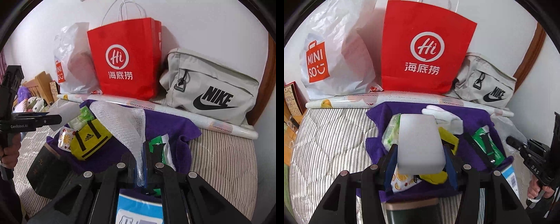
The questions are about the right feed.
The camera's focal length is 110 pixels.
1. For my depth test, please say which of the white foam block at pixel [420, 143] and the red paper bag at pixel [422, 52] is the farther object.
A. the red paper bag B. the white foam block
A
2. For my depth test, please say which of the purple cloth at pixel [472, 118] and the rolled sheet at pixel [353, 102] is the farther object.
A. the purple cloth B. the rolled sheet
A
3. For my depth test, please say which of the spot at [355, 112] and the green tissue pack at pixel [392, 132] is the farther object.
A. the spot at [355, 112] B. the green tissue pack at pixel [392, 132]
A
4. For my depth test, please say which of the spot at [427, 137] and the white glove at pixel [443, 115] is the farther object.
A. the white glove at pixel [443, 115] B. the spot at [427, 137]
A
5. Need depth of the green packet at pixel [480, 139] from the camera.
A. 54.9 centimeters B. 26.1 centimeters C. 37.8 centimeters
B
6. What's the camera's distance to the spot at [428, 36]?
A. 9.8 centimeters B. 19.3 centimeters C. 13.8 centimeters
B
